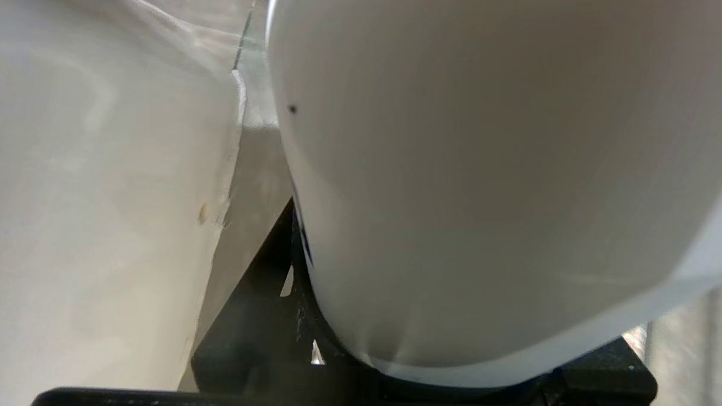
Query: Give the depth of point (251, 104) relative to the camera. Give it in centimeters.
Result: 36.8 cm
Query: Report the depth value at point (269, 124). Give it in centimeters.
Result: 36.8 cm
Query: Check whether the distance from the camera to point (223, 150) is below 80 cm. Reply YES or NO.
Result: YES
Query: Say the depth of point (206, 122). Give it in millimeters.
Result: 350 mm
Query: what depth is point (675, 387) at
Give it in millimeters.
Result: 300 mm
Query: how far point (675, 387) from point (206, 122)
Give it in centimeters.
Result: 45.4 cm
